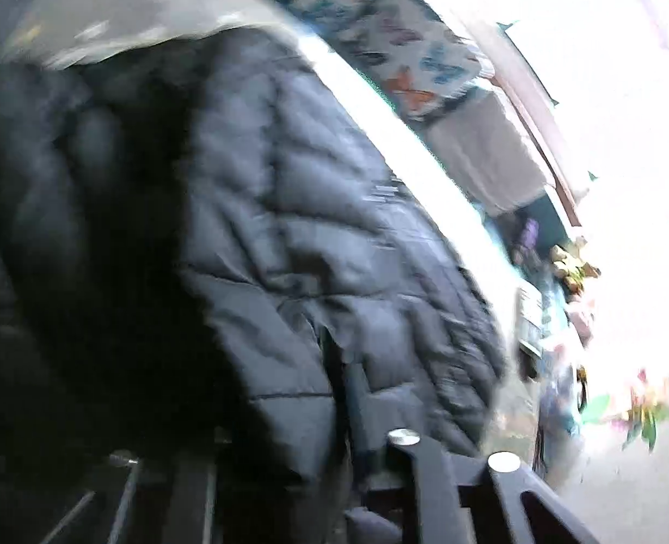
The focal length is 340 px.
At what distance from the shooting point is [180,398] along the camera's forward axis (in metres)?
0.095

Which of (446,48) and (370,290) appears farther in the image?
(446,48)

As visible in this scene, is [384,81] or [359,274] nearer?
[359,274]

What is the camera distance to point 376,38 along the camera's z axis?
4.146 feet

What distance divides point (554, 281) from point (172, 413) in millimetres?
2140

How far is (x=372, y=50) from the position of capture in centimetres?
129.3

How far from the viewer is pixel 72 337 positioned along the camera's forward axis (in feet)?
0.288

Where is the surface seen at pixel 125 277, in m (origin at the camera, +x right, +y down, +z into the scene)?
(-0.072, 0.002, 0.100)

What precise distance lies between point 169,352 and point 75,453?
5.3cm

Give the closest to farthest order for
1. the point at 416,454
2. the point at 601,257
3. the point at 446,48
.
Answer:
the point at 416,454 → the point at 446,48 → the point at 601,257

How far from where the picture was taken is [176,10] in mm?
179

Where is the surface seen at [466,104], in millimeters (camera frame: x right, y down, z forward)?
(656, -820, 1411)

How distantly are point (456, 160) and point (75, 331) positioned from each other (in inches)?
65.38

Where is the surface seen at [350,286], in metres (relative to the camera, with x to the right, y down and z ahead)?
(0.007, 0.006, 0.142)

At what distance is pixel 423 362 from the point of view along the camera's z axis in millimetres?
158

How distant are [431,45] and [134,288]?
162.0 centimetres

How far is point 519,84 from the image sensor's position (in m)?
1.804

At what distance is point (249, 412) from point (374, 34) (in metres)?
1.650

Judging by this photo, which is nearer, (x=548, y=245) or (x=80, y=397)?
(x=80, y=397)

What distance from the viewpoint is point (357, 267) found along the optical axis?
0.487ft

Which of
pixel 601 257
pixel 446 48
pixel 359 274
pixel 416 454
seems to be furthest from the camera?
pixel 601 257

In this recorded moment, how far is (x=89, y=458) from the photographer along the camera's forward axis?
78mm

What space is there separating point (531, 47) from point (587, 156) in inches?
39.25
